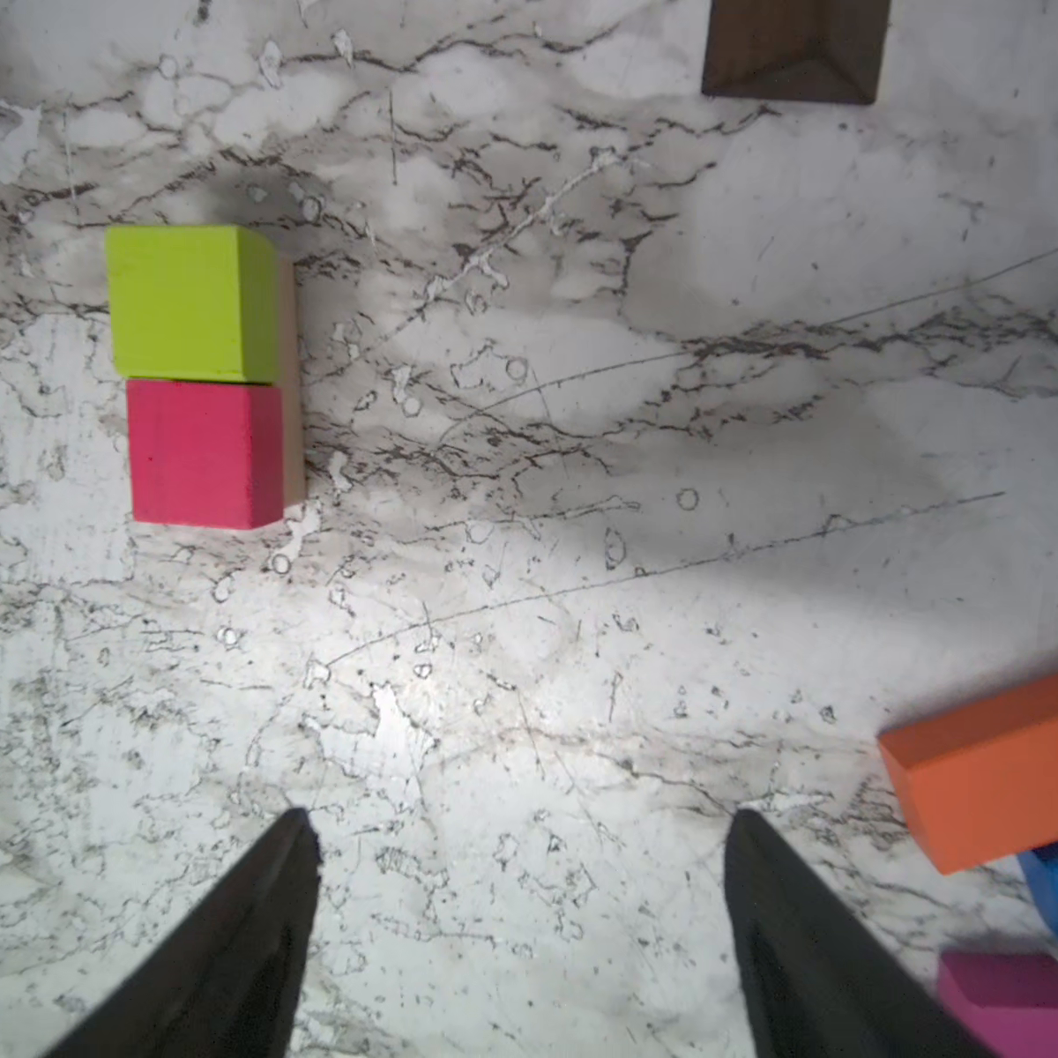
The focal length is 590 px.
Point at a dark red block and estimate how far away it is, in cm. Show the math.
Pixel: (204, 428)
Edge pixels: (205, 383), (205, 525)
Size in the image = 525 - 383 = 142 px
Physical size ≈ 3.0 cm
Distance = focal length · physical size / size in the image = 590 · 3.0 / 142 = 12.5 cm
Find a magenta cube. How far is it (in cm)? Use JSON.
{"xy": [1021, 1004], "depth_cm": 15.2}
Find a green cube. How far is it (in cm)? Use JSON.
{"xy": [192, 280], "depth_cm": 12.5}
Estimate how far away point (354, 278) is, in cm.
15.1
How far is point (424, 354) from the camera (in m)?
0.152
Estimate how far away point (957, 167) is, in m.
0.134
